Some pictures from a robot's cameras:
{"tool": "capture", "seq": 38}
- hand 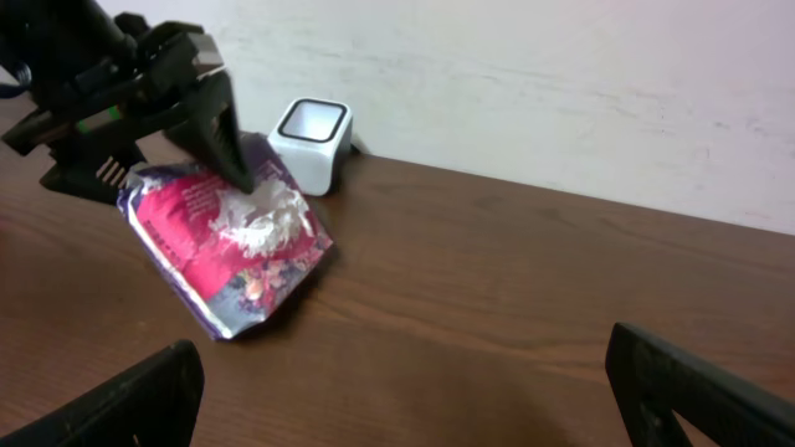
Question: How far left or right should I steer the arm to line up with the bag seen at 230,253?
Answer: left 11.2 cm

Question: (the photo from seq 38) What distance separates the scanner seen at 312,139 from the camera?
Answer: 47.6 cm

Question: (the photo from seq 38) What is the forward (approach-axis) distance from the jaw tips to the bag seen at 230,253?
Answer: 16.7 cm

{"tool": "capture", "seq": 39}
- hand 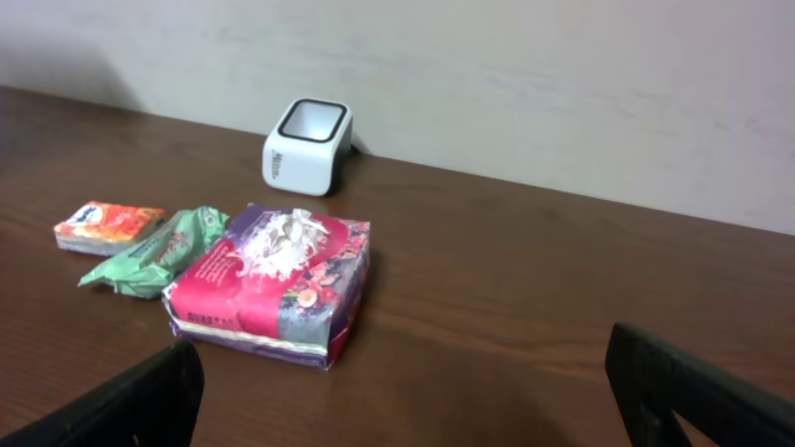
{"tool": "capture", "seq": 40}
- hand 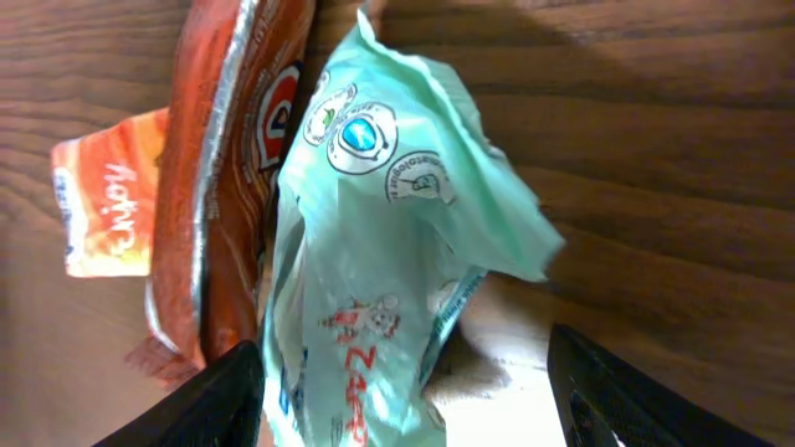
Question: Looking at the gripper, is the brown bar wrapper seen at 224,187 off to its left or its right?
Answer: left

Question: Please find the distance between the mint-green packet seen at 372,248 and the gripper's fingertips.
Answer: 3.3 cm

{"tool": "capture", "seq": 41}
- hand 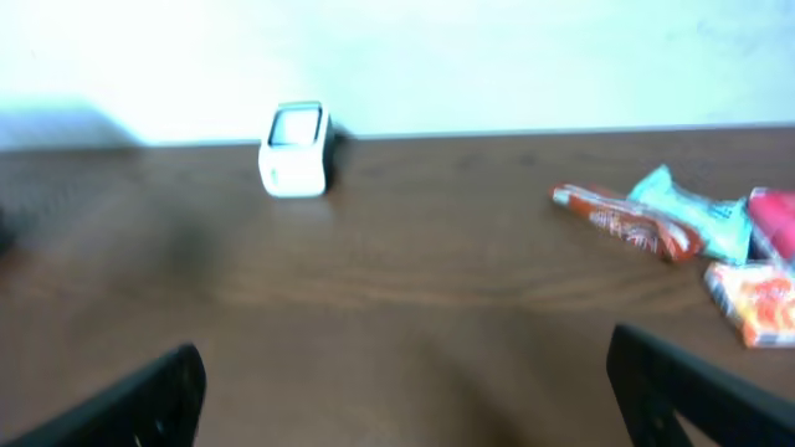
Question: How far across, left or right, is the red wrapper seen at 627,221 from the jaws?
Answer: right 24.5 cm

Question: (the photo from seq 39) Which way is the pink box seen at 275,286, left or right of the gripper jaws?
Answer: left

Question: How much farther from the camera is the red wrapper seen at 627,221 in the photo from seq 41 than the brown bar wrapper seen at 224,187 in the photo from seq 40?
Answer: 32.9 cm

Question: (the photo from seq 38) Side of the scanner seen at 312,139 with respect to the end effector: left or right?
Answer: left

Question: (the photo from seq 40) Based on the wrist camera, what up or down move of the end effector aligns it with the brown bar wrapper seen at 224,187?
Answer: up 3.9 cm

